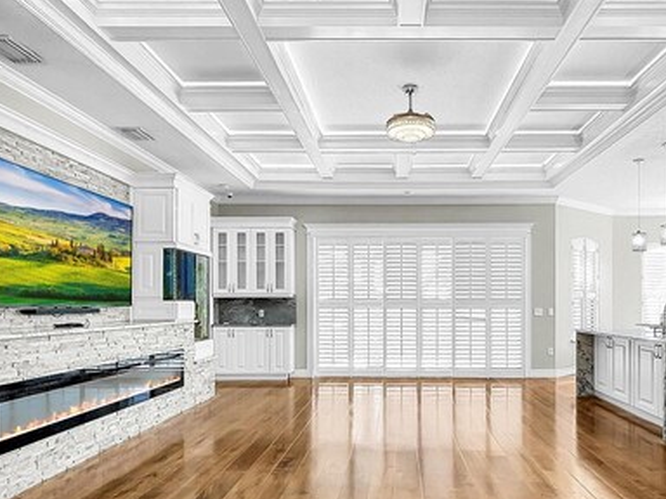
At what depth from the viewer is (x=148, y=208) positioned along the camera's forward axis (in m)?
6.45

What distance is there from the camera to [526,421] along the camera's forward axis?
5.29 meters

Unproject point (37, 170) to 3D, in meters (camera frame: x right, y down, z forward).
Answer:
(-2.35, -0.61, 4.94)

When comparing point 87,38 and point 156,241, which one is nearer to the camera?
point 87,38

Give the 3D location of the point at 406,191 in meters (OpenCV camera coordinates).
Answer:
(1.09, -0.82, 8.11)

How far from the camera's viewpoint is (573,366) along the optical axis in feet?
28.2

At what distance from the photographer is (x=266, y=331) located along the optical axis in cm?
837

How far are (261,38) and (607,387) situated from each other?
5121mm

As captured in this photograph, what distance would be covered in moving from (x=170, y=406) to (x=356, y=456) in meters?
2.57

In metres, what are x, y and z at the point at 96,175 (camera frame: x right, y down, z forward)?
(-2.24, -0.69, 5.82)

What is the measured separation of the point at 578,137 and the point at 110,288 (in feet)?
17.0

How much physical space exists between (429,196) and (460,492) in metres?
5.59

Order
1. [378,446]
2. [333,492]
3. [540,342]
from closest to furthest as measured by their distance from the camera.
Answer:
1. [333,492]
2. [378,446]
3. [540,342]

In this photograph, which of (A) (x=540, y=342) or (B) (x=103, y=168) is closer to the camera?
(B) (x=103, y=168)

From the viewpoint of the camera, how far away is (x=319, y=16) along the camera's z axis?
357 cm

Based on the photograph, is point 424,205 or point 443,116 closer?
point 443,116

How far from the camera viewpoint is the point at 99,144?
18.1ft

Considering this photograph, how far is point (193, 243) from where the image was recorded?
22.8ft

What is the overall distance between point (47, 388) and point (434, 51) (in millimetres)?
3716

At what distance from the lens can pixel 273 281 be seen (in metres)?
8.60

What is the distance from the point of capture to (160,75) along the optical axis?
15.3 ft

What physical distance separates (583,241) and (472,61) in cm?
572

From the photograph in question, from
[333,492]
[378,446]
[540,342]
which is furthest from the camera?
[540,342]
